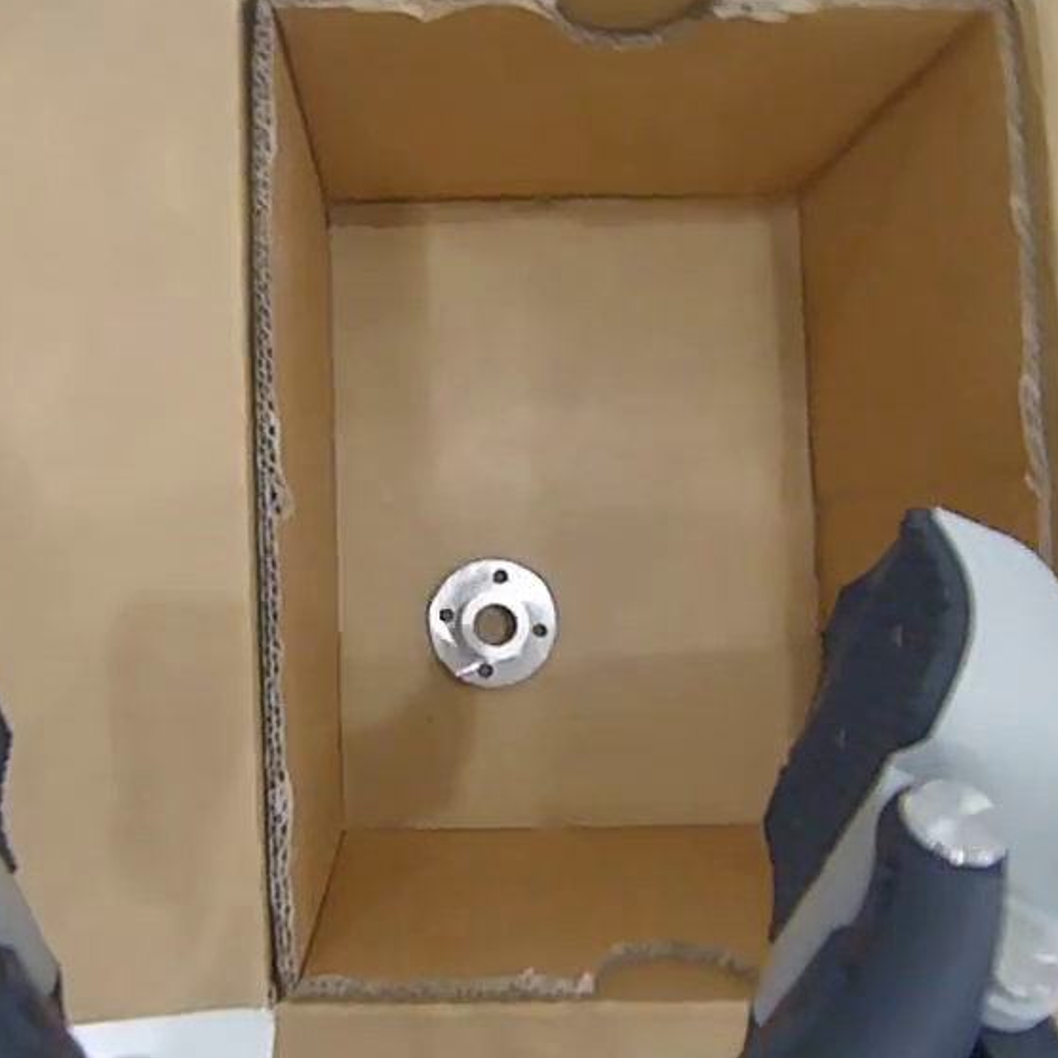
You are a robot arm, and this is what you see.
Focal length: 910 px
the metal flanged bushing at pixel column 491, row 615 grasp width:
5.7 centimetres
